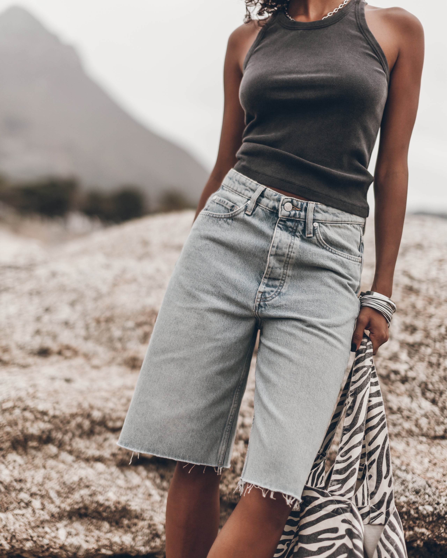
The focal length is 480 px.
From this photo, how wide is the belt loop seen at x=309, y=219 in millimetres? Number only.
14
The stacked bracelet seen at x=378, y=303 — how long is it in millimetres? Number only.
79
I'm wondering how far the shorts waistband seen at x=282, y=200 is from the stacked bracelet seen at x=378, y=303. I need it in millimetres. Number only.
290
